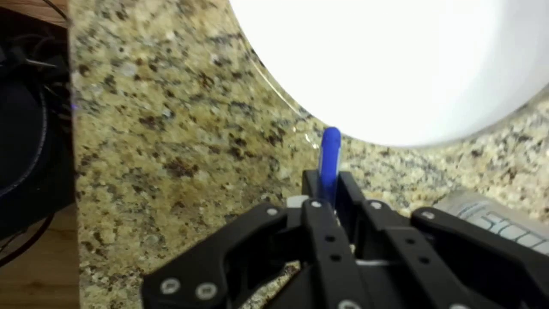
counter (x, y):
(172, 107)
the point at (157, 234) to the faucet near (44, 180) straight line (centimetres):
not in frame
